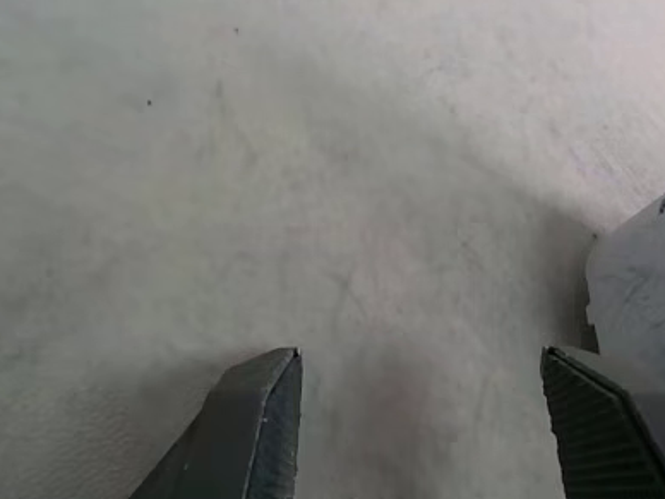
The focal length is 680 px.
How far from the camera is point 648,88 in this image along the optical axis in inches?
10.45

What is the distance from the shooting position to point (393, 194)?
14.7cm

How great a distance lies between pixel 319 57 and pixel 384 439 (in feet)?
0.31

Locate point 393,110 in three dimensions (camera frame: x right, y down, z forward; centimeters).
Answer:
(1.5, -3.3, 16.5)

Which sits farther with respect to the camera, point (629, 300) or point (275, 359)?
point (629, 300)

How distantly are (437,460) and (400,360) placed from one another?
1.9 centimetres

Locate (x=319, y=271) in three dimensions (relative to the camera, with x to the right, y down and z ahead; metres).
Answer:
(-0.002, 0.004, 0.124)

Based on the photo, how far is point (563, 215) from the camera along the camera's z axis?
0.18 m

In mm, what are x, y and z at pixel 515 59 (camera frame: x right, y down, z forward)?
(57, -59, 215)

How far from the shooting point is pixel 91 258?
0.10m

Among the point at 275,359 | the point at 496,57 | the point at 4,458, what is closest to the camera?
the point at 4,458

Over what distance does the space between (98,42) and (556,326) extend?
0.11 metres

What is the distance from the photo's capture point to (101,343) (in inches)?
3.80

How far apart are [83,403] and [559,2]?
0.788 feet

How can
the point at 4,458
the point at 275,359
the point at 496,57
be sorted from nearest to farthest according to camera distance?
the point at 4,458 → the point at 275,359 → the point at 496,57

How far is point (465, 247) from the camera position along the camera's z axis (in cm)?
14.9

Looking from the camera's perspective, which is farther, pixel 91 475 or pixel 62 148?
pixel 62 148

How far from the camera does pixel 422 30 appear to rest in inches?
7.67

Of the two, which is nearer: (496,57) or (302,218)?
(302,218)

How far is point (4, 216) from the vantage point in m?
0.10

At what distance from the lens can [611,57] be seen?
261 mm

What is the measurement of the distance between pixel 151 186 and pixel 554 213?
4.18 inches

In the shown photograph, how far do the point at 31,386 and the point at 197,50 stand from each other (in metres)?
0.08
